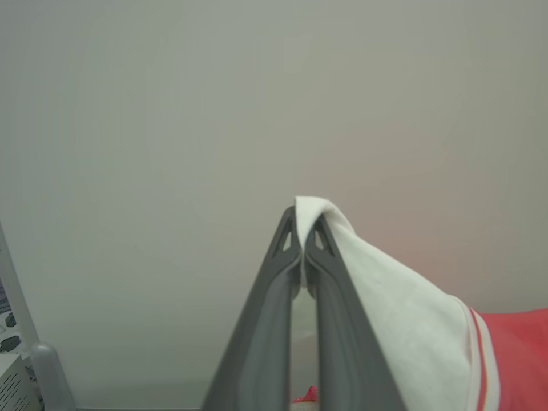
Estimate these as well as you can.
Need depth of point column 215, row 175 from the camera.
381 millimetres
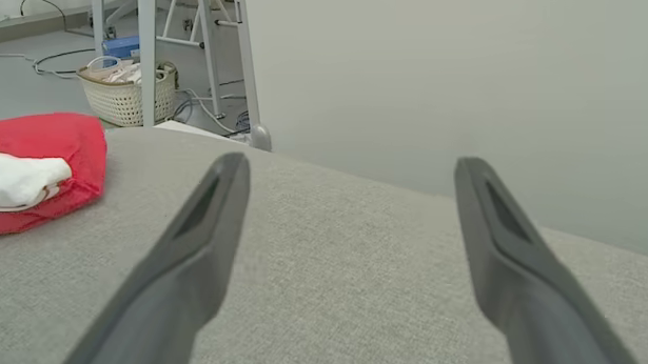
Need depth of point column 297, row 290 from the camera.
329 millimetres
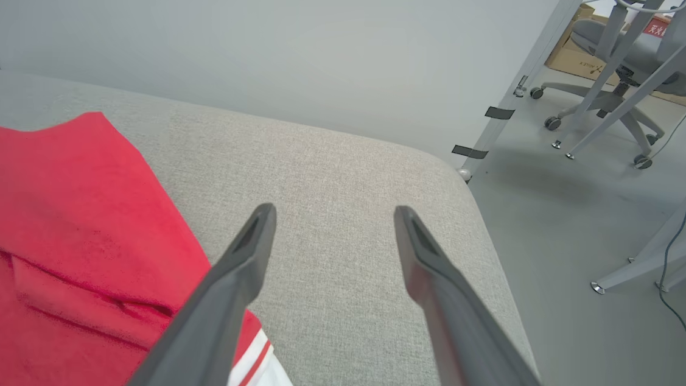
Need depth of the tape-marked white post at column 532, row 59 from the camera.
489 millimetres
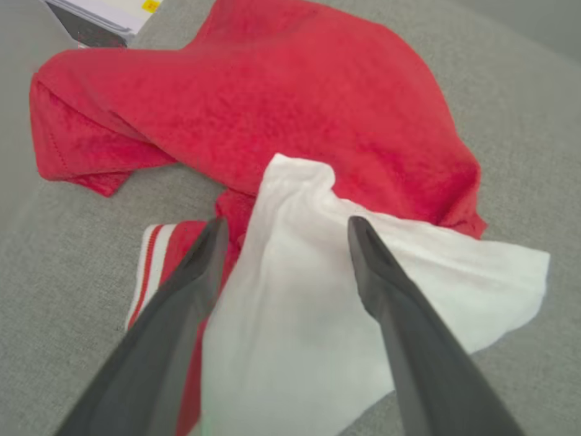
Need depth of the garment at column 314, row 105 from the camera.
141 millimetres
